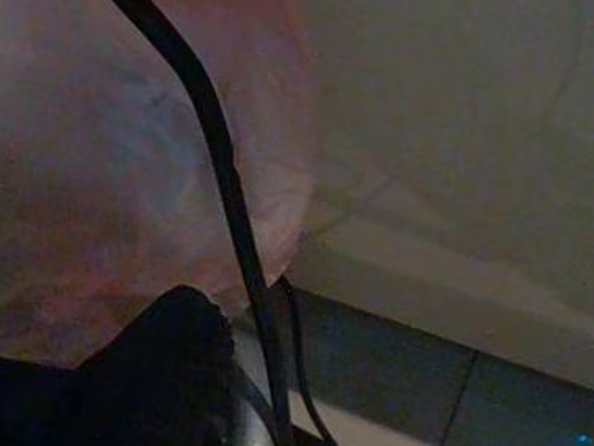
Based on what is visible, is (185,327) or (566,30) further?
(566,30)

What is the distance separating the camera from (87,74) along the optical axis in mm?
167

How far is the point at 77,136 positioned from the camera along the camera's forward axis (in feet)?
0.570

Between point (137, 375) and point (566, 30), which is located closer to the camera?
point (137, 375)

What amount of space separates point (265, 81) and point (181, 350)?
0.386ft

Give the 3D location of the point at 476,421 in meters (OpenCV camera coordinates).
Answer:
(0.174, 0.194, 0.588)

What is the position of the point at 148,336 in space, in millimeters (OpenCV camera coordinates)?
(-20, 16, 87)

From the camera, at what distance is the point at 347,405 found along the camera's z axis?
0.622 metres

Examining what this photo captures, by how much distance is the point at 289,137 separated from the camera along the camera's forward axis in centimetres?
20.4

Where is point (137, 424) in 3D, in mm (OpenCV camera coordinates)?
(-18, 23, 72)

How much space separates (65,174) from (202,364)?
10.4 centimetres

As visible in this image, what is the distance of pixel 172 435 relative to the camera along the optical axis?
7.6 cm

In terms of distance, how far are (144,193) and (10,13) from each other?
55 millimetres

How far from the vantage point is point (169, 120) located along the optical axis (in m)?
0.182

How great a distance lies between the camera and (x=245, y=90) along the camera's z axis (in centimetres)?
18.7

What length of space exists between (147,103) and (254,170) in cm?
4.0

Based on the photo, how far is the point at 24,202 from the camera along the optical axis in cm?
17.3

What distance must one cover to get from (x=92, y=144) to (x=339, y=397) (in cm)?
50.1

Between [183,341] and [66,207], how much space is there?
0.340 ft

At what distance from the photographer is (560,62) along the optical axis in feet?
0.894
